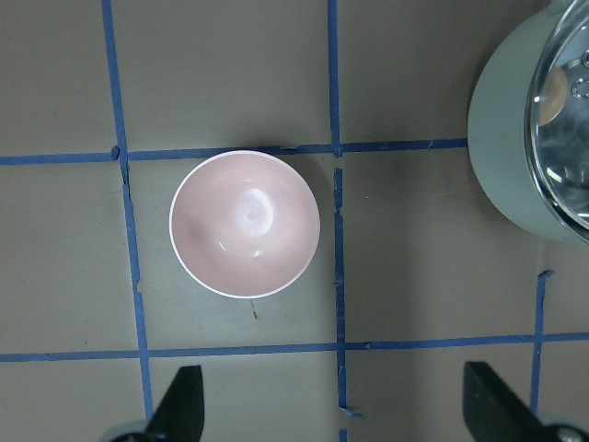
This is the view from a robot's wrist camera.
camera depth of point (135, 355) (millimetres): 523
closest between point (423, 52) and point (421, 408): point (423, 52)
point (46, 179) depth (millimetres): 484
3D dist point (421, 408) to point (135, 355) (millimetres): 361
